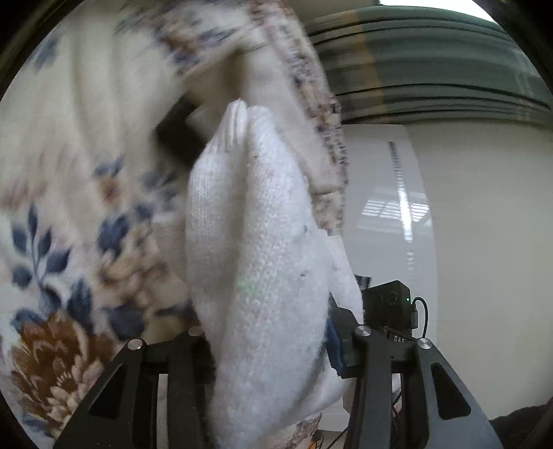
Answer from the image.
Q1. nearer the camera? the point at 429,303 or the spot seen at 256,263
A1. spot seen at 256,263

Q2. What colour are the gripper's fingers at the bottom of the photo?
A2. Black

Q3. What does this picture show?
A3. A wide-angle view of a black gripper at a soft, pale piece of fabric above a floral-patterned cloth, with a second similar gripper and a pale wall in the background.

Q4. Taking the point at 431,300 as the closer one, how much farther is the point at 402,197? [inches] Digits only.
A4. 11.0

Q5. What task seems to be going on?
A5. Picking up or moving a piece of fabric

